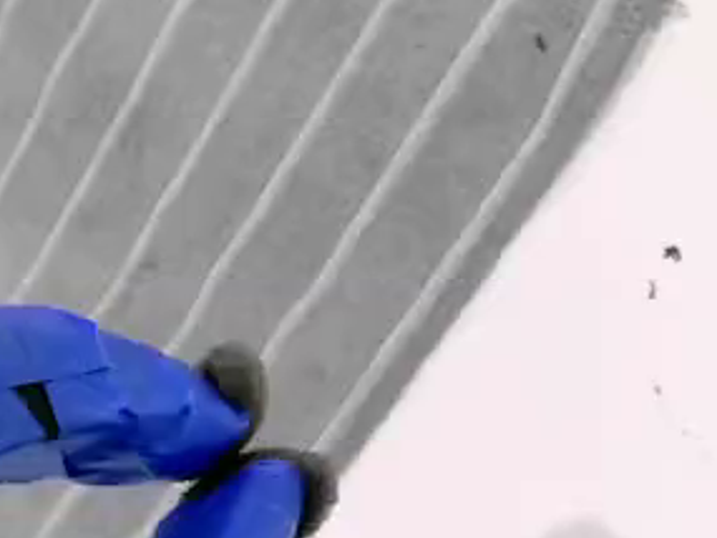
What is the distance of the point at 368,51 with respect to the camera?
10.25 inches

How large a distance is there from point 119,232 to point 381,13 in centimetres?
8.6

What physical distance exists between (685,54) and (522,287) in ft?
0.19

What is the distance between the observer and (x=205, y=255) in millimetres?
278

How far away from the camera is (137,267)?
0.939 ft

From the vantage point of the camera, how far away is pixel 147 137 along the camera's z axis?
11.22 inches

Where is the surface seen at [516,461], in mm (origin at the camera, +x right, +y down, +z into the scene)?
(34, 41, 242)

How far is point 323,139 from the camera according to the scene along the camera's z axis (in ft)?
0.87

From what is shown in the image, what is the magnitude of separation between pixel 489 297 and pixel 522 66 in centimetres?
4.9

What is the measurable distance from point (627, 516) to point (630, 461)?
11 mm

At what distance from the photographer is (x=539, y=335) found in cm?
24.1

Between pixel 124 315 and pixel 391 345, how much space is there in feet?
0.24

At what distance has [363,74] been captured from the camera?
10.26 inches

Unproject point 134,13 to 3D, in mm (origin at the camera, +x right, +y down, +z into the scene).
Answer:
(-55, -63, 288)

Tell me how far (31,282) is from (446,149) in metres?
0.12

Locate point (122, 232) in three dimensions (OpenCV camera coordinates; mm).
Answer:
(-59, -9, 288)

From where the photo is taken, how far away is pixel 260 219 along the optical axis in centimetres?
27.2

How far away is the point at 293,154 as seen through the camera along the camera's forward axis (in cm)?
26.8
